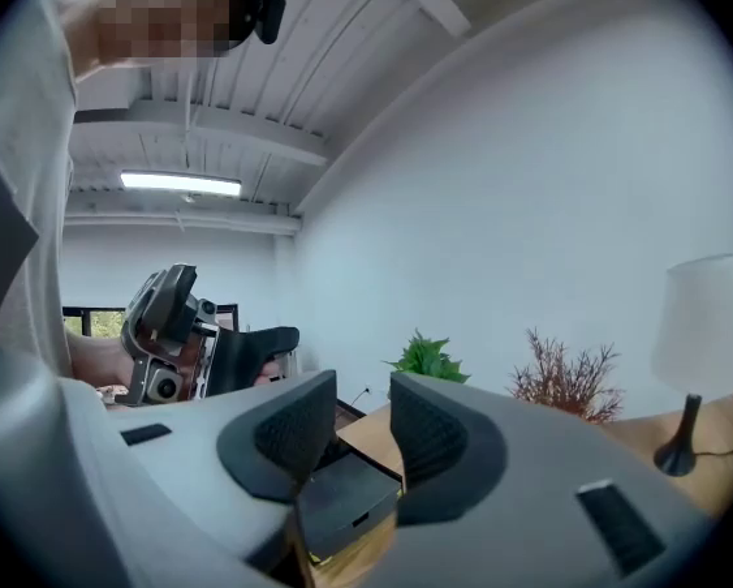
From where this photo was taken, how far away is the spot at <328, 299>? (Unit: centimetres) Tell me briefly.

219 cm.

So which is further, the spot at <221, 192> or the spot at <473, 211>? Tell me briefly.

Farther: the spot at <221, 192>

Let me know the depth of the spot at <249, 159>. (Unit: centimetres) Tell me briefly.

Maybe 181 cm.

Depth of the spot at <290, 245> minus depth of the spot at <322, 119>? (Unit: centimetres) Tell me briefly.

By about 160 cm.

